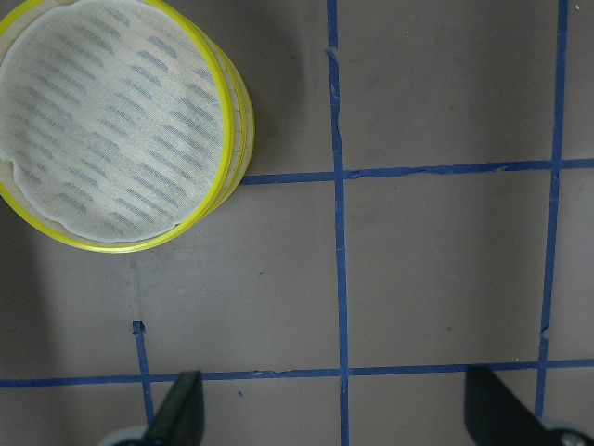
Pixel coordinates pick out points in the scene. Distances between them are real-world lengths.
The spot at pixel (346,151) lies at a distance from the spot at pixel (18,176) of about 12.6in.
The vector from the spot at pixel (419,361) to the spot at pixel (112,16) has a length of 18.9in.
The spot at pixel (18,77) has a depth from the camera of 14.8in.
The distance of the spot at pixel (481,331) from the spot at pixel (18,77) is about 21.3in.
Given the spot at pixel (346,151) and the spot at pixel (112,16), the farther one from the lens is the spot at pixel (346,151).
